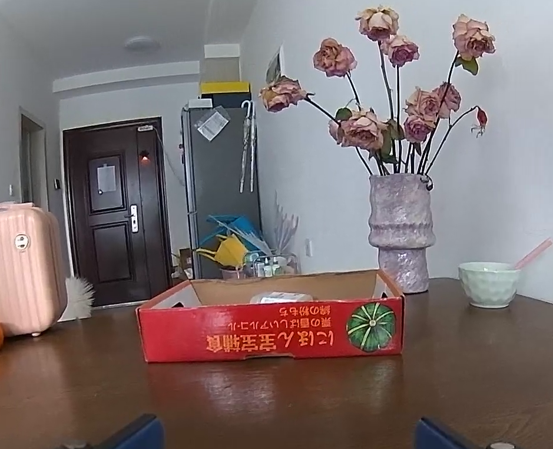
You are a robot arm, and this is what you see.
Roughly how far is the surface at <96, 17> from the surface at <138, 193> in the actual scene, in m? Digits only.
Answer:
2.25
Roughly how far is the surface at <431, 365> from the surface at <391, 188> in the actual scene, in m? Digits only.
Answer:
0.45
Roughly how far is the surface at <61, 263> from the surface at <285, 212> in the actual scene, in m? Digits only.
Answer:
1.99
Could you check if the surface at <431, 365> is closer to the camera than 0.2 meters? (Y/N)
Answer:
N.
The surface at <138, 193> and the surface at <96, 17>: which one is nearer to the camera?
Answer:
surface at <96, 17>
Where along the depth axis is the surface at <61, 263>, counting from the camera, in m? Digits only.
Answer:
0.79
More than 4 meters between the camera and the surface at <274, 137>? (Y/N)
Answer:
N.
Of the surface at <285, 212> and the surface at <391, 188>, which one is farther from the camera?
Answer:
surface at <285, 212>
